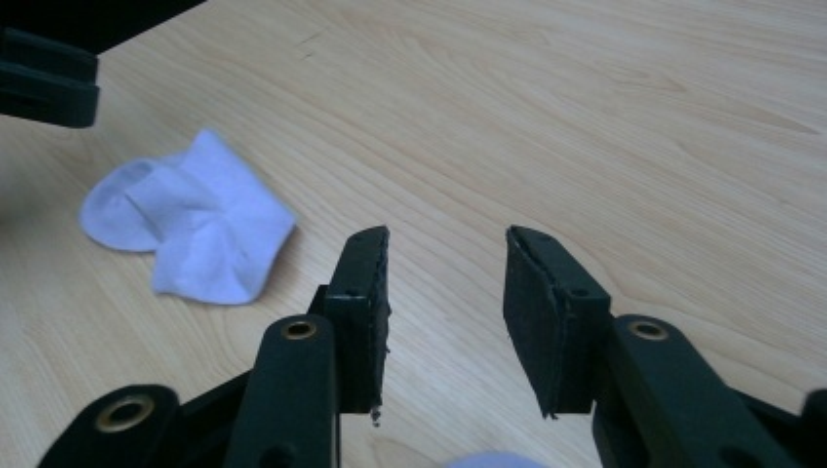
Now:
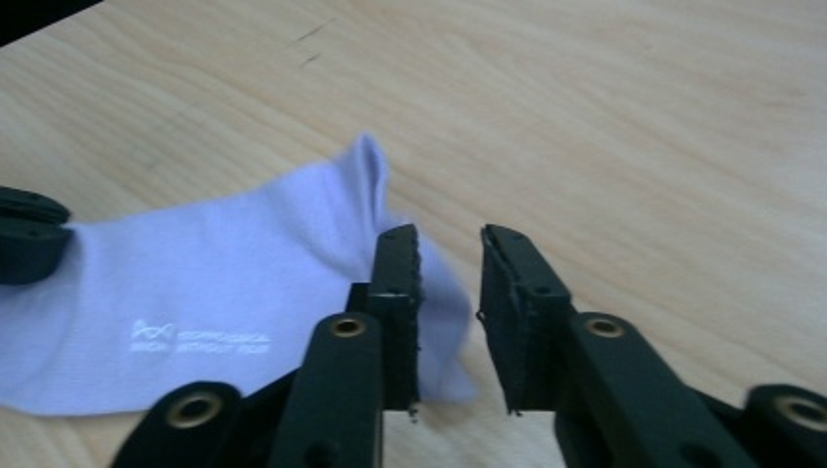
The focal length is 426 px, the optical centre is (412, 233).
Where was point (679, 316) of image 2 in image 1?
[505, 205]
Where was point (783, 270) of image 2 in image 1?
[582, 181]
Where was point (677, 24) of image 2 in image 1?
[576, 27]
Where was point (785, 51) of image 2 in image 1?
[647, 46]
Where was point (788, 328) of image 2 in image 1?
[570, 212]
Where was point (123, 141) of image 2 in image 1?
[182, 107]
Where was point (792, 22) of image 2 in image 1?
[662, 25]
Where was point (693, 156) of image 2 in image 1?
[551, 115]
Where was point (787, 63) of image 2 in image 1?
[644, 54]
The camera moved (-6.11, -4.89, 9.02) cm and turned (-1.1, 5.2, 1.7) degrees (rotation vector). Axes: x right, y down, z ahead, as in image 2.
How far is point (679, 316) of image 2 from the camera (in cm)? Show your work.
Match in image 1: (505, 205)
Lens distortion: small
Without the rotation = (505, 205) rotated by (1.1, -5.2, -1.7) degrees = (464, 195)
Disparity in x = 464 - 679 = -215 px
Pixels from centre = 464 - 412 = 52 px
Depth = (focal length * move right - pixels from centre * move ahead) / disparity = (426 * (-6.11) - 52 * 9.02) / (-215) = (-2602.86 - 469.04) / (-215) = -3071.9 / (-215) = 14.3 cm
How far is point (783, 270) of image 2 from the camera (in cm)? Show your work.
Match in image 1: (582, 181)
Lens distortion: small
Without the rotation = (582, 181) rotated by (1.1, -5.2, -1.7) degrees = (537, 170)
Disparity in x = 537 - 783 = -246 px
Pixels from centre = 537 - 412 = 125 px
Depth = (focal length * move right - pixels from centre * move ahead) / disparity = (426 * (-6.11) - 125 * 9.02) / (-246) = (-2602.86 - 1127.5) / (-246) = -3730.36 / (-246) = 15.2 cm
